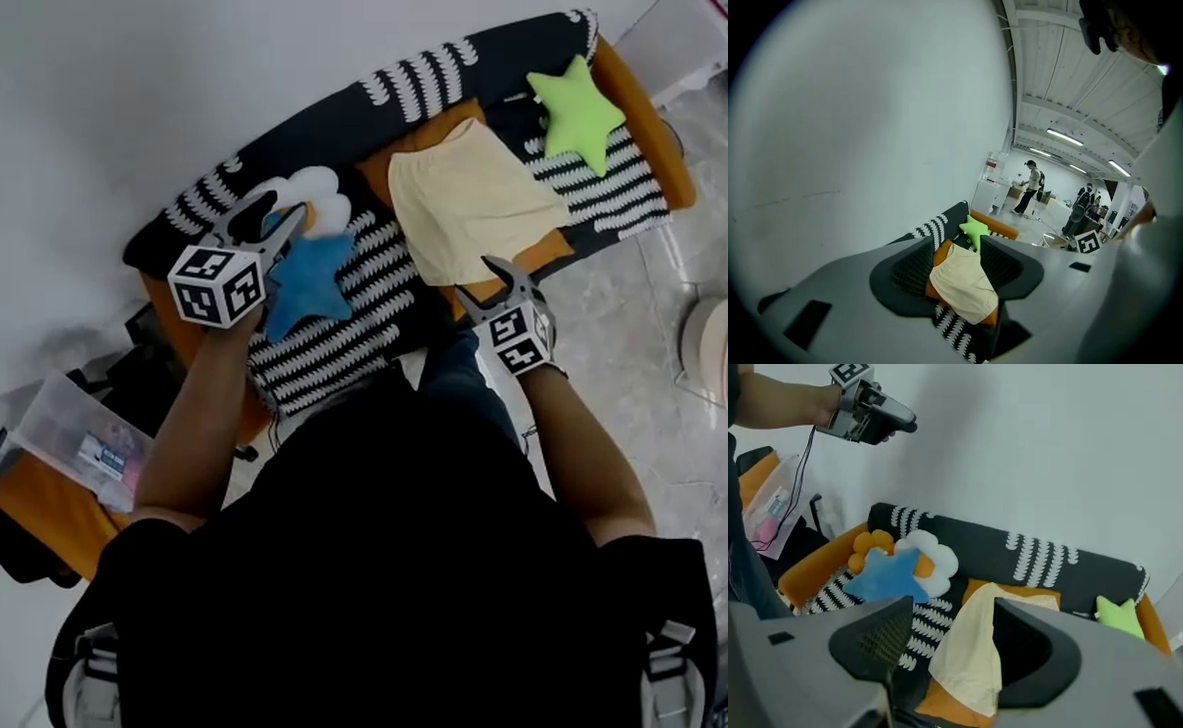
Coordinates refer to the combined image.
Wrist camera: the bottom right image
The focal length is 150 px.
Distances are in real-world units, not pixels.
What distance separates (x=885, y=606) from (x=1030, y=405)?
2.072ft

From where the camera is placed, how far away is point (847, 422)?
0.172 metres

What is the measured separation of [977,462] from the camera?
1.709ft

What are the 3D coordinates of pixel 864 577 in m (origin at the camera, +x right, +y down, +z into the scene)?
(-0.374, 0.134, 0.561)

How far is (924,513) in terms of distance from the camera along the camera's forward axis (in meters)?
0.733

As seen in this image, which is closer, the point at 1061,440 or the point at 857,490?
the point at 1061,440

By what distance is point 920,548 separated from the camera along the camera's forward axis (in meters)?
0.683

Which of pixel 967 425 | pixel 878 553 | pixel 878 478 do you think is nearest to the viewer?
pixel 967 425

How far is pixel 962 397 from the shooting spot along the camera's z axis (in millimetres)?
394

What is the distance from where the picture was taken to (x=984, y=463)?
1.679 ft

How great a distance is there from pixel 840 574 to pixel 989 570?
2.531ft

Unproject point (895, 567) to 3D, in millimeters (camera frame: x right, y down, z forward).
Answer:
(-250, 96, 602)

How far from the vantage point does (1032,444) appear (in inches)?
16.18

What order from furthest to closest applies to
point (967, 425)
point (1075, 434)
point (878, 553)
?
point (878, 553) > point (967, 425) > point (1075, 434)

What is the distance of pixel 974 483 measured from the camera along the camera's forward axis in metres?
0.575

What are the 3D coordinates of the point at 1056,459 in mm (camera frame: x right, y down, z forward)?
(355, -293, 405)

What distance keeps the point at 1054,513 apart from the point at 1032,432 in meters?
0.314

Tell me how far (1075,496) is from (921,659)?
804mm

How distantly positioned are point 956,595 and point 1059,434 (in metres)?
0.753

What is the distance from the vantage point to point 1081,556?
50.9 cm

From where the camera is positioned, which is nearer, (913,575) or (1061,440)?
(1061,440)

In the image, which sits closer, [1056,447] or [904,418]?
[904,418]

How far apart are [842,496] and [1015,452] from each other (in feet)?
4.151
